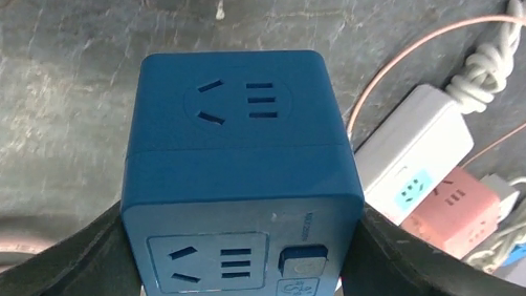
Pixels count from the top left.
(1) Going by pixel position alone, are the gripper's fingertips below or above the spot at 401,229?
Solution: The gripper's fingertips appear above the spot at 401,229 in the image.
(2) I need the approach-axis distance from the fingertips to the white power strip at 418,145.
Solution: Around 11.1cm to go.
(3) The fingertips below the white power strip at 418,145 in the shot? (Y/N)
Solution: Y.
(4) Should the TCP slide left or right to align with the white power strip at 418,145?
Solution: right
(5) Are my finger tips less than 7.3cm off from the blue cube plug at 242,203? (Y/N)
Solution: Y
